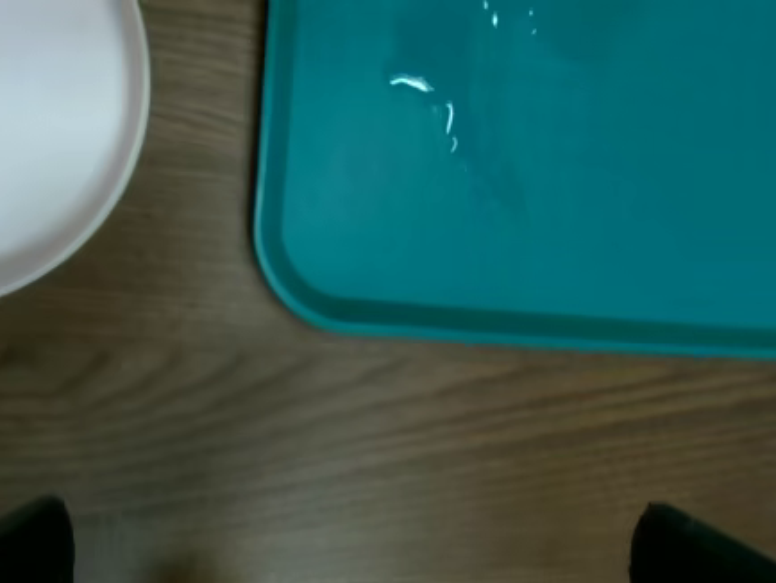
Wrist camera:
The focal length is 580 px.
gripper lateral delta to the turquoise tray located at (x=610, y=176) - right by 13.8 centimetres
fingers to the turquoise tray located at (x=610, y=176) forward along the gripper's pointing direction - 24.1 centimetres
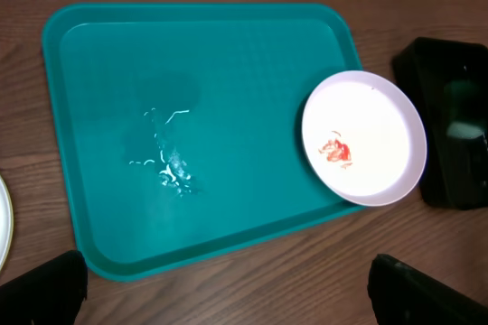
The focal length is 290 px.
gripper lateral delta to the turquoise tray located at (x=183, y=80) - left by 5.3 centimetres
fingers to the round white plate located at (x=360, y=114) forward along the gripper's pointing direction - 33.8 centimetres
